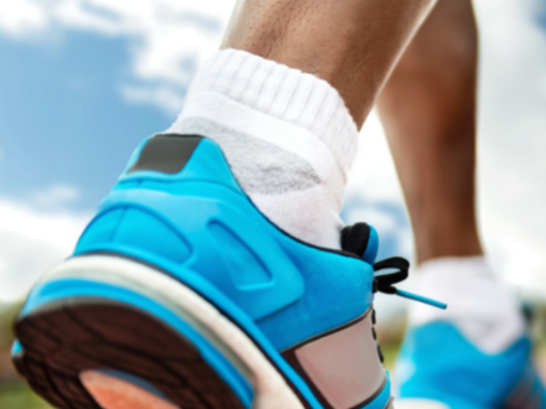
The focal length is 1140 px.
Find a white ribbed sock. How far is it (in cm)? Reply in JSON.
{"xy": [276, 139], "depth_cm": 52.4}
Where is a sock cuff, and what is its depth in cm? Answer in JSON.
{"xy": [282, 97], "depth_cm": 52.3}
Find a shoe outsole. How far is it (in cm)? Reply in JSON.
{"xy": [207, 405], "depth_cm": 46.9}
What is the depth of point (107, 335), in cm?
45.6
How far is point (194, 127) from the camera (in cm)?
52.2
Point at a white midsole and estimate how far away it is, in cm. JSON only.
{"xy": [271, 404], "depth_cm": 48.1}
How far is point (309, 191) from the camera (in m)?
0.53
